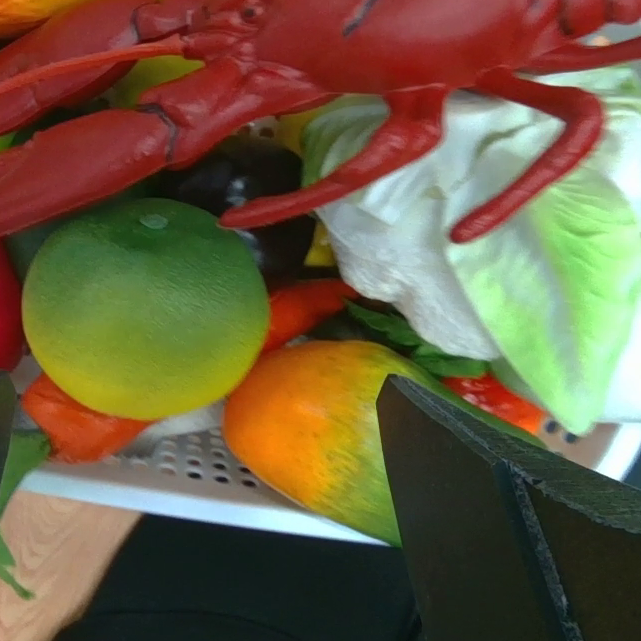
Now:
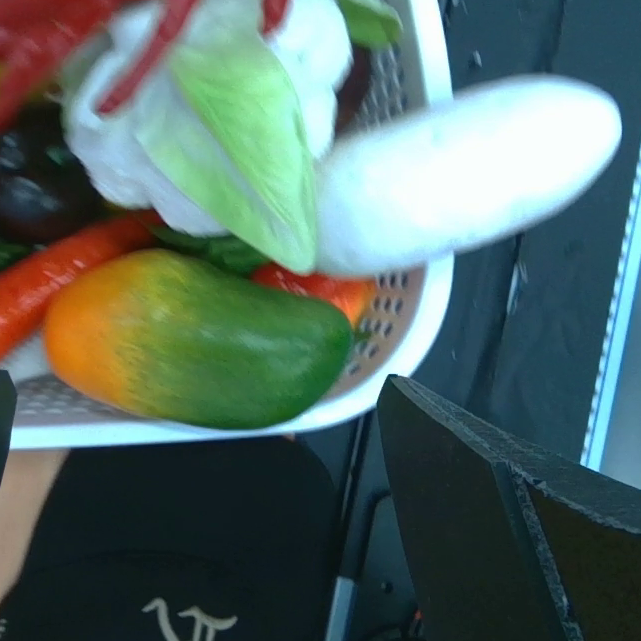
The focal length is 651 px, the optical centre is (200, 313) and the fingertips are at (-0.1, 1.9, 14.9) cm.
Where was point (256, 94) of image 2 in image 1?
[611, 253]
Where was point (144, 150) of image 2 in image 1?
[449, 266]
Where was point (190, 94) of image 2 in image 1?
[543, 234]
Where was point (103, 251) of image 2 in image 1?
[299, 322]
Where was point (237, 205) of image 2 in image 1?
[543, 354]
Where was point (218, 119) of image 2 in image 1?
[570, 270]
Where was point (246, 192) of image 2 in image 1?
[559, 345]
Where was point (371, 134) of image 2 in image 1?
out of view
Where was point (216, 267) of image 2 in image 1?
[426, 372]
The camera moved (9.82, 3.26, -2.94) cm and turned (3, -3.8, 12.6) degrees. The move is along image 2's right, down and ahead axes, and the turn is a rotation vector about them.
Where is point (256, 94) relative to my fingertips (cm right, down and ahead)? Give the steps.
Match in image 1: (611, 253)
Lens distortion: small
Without the rotation = (611, 253) rotated by (-3, 3.8, -12.6) degrees = (650, 189)
Parallax in x = 650 - 256 = 394 px
Pixels from centre = 650 - 200 = 450 px
Depth = (focal length * move right - pixels from centre * move ahead) / parallax = (651 * 9.82 - 450 * (-2.94)) / 394 = (6392.82 - (-1323)) / 394 = 7715.82 / 394 = 19.6 cm
Right of the camera = (x - centre x) * depth / focal length = (256 - 200) * 19.6 / 651 = 1.7 cm
Down from the camera = (y - centre y) * depth / focal length = (94 - 313) * 19.6 / 651 = -6.6 cm
From the fingertips = (right, down, depth) - fingertips = (1.7, -6.6, 19.6) - (-0.1, 1.9, 14.9) = (1.8, -8.5, 4.7) cm
Between the fingers? no
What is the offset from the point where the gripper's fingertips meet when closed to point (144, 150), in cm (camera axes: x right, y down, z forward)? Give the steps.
Match in image 1: (449, 266)
Lens distortion: small
Without the rotation = (449, 266) rotated by (-3, 3.8, -12.6) degrees = (485, 240)
Parallax in x = 485 - 144 = 341 px
Pixels from centre = 485 - 200 = 285 px
Depth = (focal length * move right - pixels from centre * move ahead) / parallax = (651 * 9.82 - 285 * (-2.94)) / 341 = (6392.82 - (-837.9)) / 341 = 7230.72 / 341 = 21.2 cm
Right of the camera = (x - centre x) * depth / focal length = (144 - 200) * 21.2 / 651 = -1.8 cm
Down from the camera = (y - centre y) * depth / focal length = (150 - 313) * 21.2 / 651 = -5.3 cm
From the fingertips = (right, down, depth) - fingertips = (-1.8, -5.3, 21.2) - (-0.1, 1.9, 14.9) = (-1.7, -7.2, 6.3) cm
Between the fingers? no
